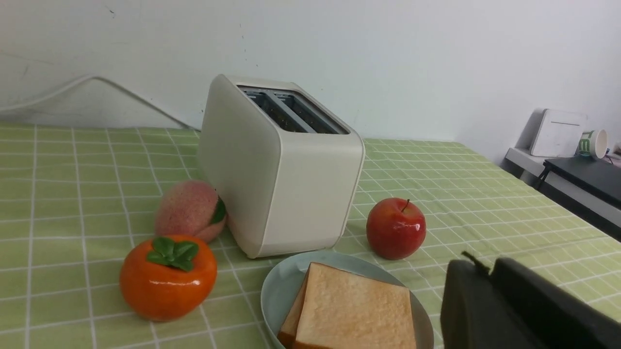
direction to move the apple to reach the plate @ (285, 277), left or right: left
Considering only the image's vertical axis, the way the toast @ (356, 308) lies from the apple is down.
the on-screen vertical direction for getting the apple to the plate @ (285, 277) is down
